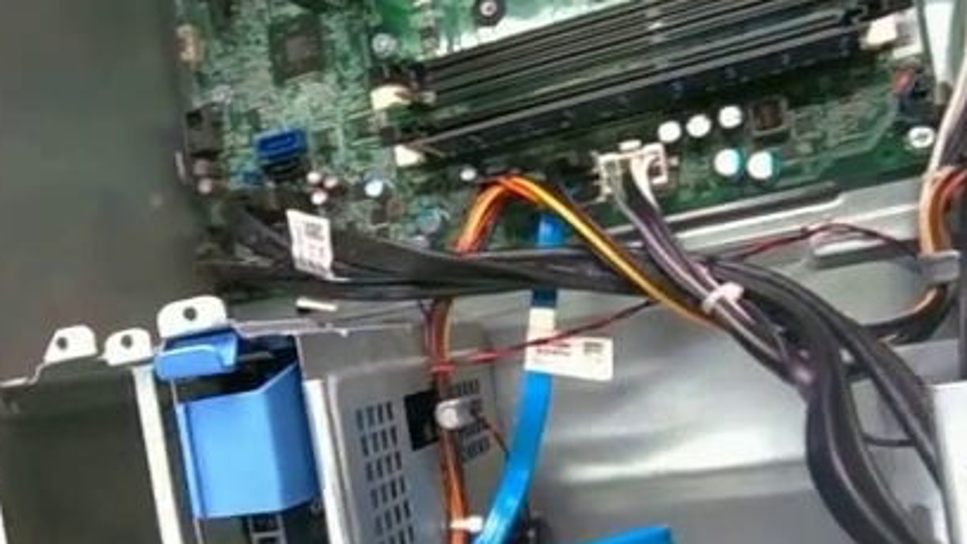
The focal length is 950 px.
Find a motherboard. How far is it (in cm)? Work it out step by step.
Pixel: (433, 1)
Edge pixels: (179, 24), (920, 24)
Apparent size = 920 - 179 = 741 px
True size ~ 25.1 cm
Distance = focal length * true size / apparent size = 950 * 25.1 / 741 = 32.2 cm
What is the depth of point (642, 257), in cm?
25.7
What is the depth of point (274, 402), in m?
0.20
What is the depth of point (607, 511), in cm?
33.3
